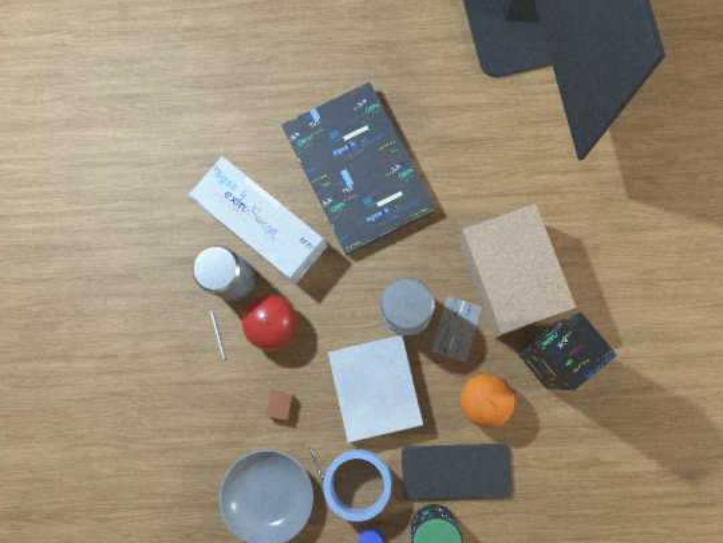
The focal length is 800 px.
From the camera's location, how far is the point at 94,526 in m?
1.169

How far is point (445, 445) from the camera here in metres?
1.150

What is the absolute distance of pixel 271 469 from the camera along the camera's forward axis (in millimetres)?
1162

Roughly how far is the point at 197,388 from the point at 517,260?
50.4 cm

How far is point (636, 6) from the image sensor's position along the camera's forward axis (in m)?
0.775

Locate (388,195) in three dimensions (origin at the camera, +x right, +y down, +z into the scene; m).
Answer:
(0.041, -0.113, 1.185)

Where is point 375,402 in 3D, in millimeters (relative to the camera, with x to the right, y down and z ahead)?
(20, 188, 1137)

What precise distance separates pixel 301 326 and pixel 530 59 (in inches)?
21.14

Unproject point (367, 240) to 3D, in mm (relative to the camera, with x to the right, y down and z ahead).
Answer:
(9, -45, 1178)

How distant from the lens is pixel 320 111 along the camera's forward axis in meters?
1.209

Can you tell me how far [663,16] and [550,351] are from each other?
607mm

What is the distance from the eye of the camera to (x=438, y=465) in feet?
3.757

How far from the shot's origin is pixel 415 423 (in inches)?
44.49

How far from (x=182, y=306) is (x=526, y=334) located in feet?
1.693

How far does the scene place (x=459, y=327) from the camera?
1.178 metres

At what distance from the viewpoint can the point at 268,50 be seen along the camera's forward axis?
125.6 centimetres
